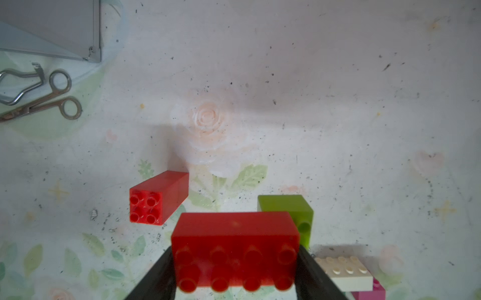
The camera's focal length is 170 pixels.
The camera sees the long red lego brick near (234, 234) at a depth of 0.08 m.
The camera is separated from the lime brick near (294, 210) by 0.11 m.
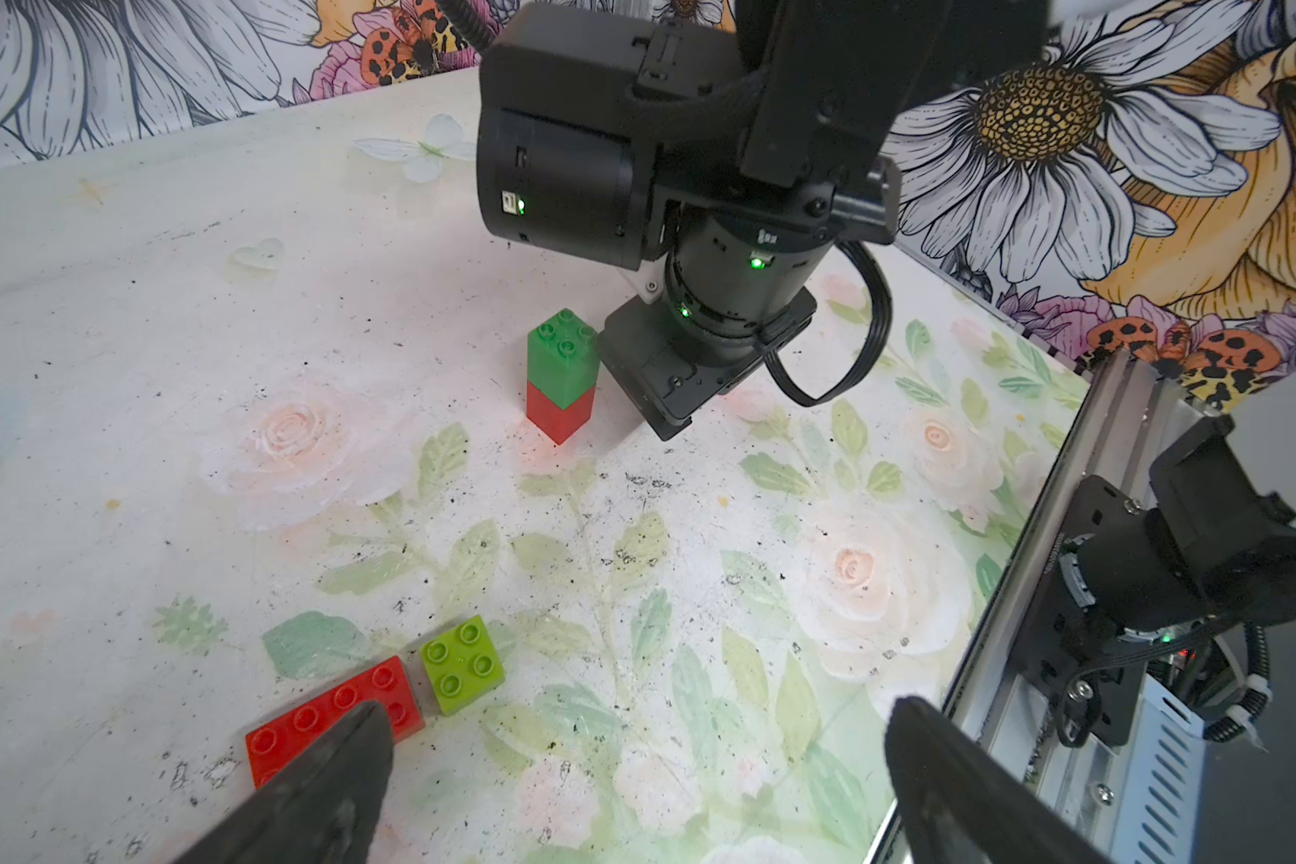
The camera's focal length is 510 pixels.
The camera sees the lime brick near (462, 667) at a depth of 0.24 m.
The camera is separated from the green brick near (560, 351) by 0.29 m.
